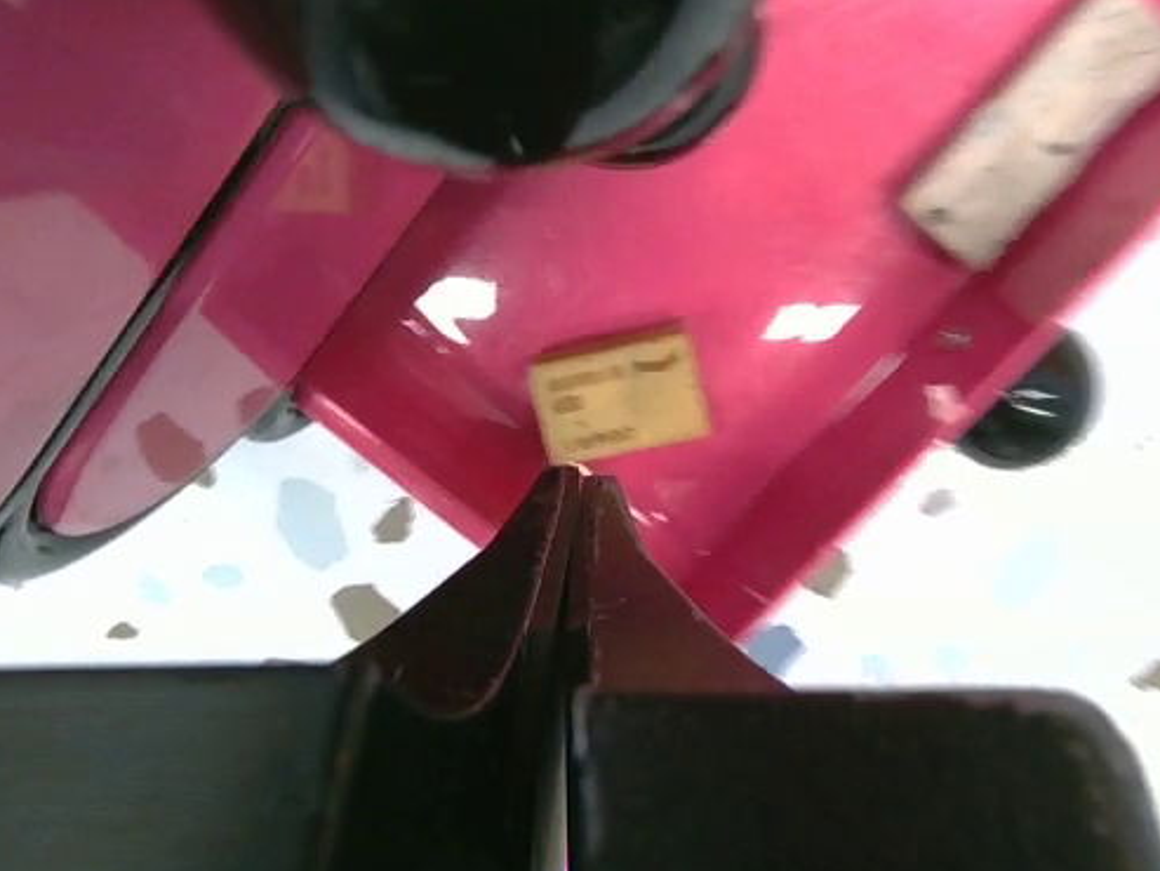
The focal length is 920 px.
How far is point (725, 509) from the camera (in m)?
0.20
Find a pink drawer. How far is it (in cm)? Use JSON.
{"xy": [805, 241], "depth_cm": 18.8}
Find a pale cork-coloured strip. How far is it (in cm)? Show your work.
Pixel: (1045, 125)
Edges: (929, 236), (1157, 8)
Apparent size = sqrt((1157 - 929)^2 + (236 - 8)^2) = 322 px
Physical size: about 6.2 cm
Distance from the camera = focal length * physical size / apparent size = 920 * 6.2 / 322 = 17.7 cm
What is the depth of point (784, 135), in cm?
18.4
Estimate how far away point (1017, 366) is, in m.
0.15
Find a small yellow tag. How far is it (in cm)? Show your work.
Pixel: (617, 399)
Edges: (535, 412), (699, 378)
Apparent size = sqrt((699 - 535)^2 + (412 - 378)^2) = 167 px
Physical size: about 3.3 cm
Distance from the camera = focal length * physical size / apparent size = 920 * 3.3 / 167 = 18.2 cm
